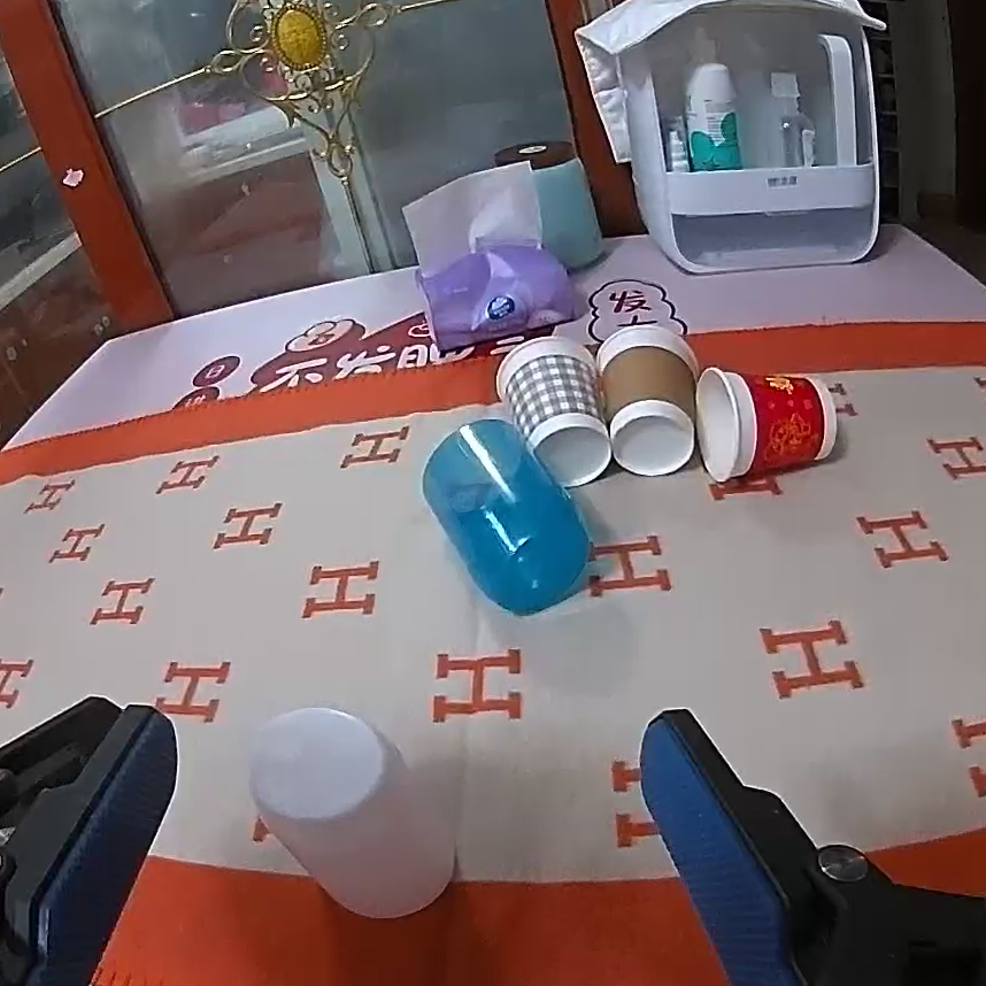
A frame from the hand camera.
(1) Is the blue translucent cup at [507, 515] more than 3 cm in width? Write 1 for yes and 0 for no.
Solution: 1
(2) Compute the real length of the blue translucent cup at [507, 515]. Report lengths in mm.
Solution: 117 mm
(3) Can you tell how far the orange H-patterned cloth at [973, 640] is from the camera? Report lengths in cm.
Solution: 28.5 cm
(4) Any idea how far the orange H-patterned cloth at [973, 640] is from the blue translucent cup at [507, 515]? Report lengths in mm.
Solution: 273 mm
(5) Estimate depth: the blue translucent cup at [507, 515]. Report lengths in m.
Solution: 0.373 m
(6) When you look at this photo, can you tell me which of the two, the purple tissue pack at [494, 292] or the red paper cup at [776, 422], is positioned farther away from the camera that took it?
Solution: the purple tissue pack
